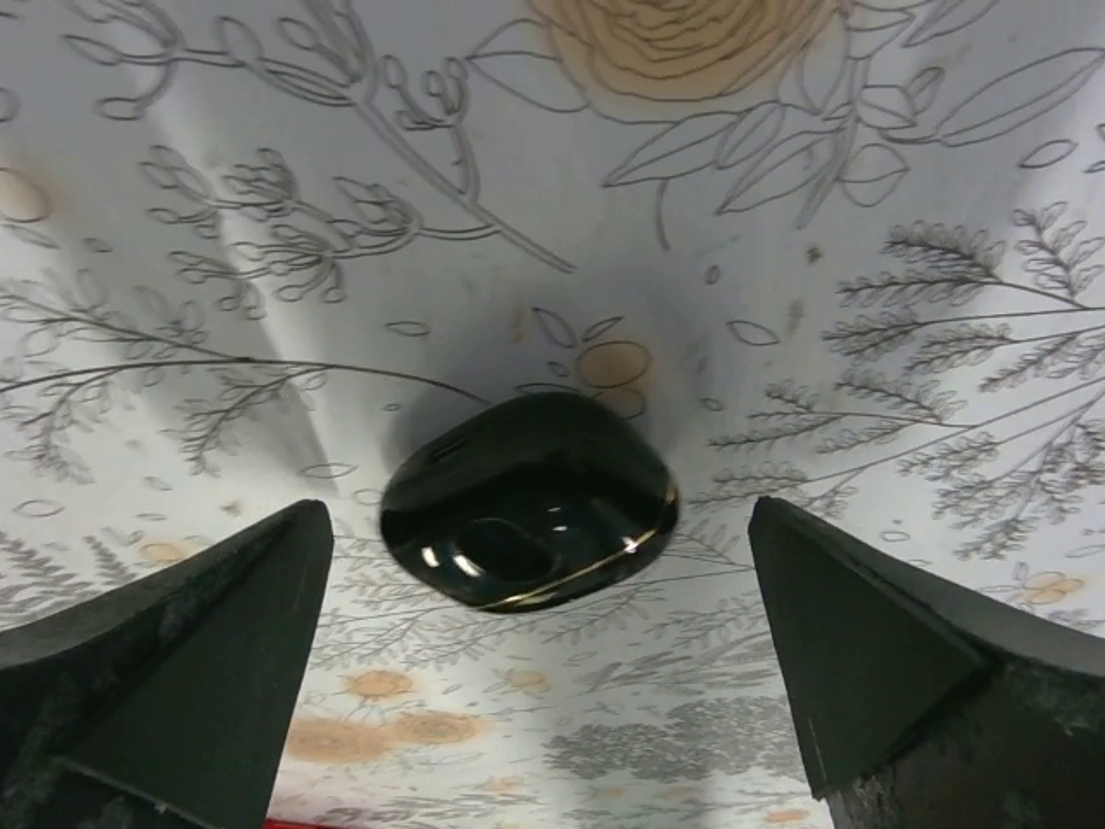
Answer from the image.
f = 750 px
width across the glossy black charging case at x=529, y=510:
0.05 m
camera range to the glossy black charging case at x=529, y=510:
0.13 m
